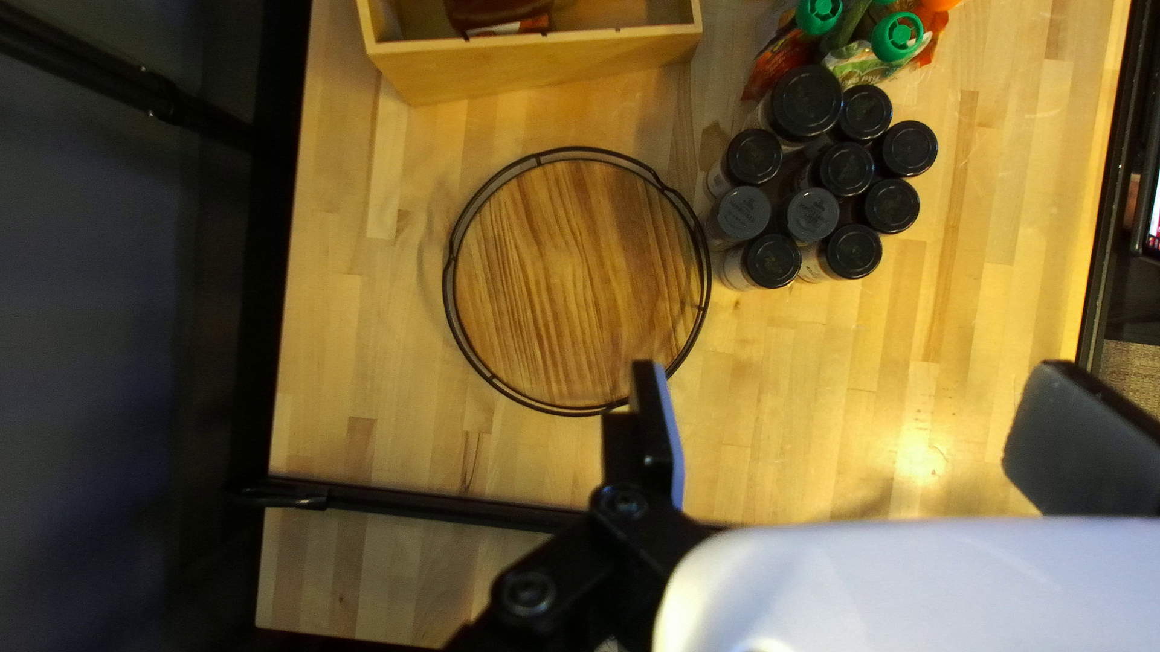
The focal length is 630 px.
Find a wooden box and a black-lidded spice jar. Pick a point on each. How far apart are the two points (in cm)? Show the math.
Wooden box: at (614, 37), depth: about 51.6 cm
Black-lidded spice jar: at (763, 261), depth: about 50.0 cm
Difference in the image plane: about 21.9 cm
Depth difference = 51.6 - 50.0 = 1.6 cm
Distance = sqrt(difference in the image plane^2 + depth difference^2) = sqrt(21.9^2 + 1.6^2) = 22.0 cm
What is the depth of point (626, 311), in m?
0.59
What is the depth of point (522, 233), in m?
0.58
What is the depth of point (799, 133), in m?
0.48
